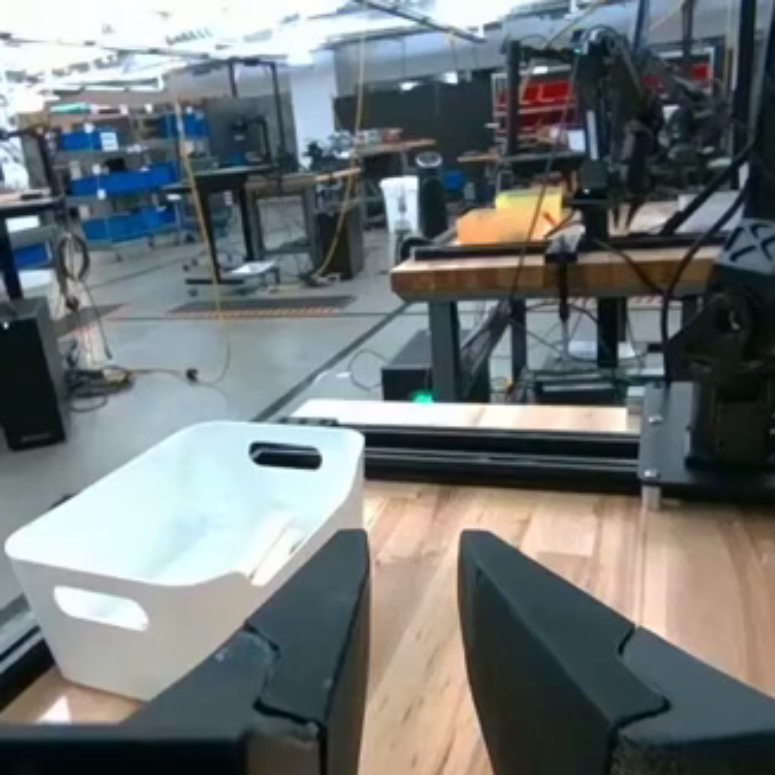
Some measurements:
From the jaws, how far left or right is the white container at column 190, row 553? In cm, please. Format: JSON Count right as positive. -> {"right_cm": -12.1}
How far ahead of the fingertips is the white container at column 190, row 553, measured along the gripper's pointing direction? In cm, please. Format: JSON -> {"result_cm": 37.0}
